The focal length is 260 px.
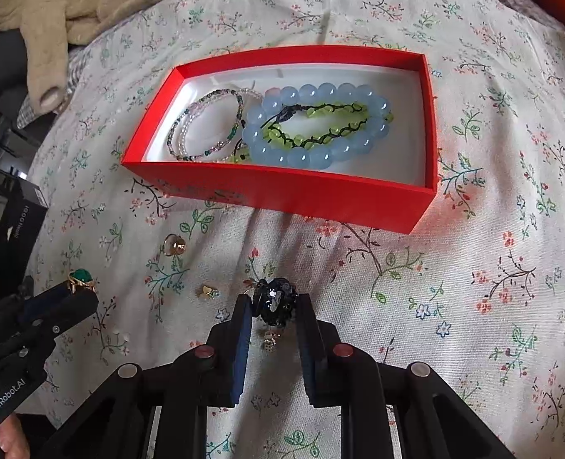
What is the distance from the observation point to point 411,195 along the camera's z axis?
0.090 meters

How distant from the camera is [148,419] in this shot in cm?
5.3

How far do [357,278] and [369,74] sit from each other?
0.118m

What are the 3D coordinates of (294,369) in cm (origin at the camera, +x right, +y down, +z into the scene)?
(0.7, 7.7, 12.6)

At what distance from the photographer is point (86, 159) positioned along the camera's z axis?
0.235 metres

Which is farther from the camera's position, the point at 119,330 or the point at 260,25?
the point at 260,25

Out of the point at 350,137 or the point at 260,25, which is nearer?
the point at 350,137

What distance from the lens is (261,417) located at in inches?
4.75

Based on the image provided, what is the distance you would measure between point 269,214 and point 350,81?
9.9cm

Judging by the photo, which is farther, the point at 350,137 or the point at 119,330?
the point at 119,330

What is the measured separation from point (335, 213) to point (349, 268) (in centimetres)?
3.1

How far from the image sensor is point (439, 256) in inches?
4.85

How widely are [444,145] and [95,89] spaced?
1.751ft

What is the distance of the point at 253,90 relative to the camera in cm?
15.3

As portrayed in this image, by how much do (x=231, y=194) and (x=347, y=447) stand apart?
5.46 inches

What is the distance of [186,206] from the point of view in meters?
0.184

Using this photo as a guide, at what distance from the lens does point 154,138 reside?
159 mm

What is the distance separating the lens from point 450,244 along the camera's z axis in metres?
0.123

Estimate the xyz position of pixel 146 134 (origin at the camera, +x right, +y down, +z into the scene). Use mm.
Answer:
(-95, -68, 154)

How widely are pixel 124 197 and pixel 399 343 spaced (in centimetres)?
23.4

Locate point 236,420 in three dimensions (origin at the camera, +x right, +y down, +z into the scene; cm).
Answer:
(-2.8, 11.8, 12.4)

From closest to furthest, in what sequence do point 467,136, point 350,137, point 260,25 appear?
point 350,137, point 467,136, point 260,25

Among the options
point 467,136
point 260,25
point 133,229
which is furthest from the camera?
point 260,25
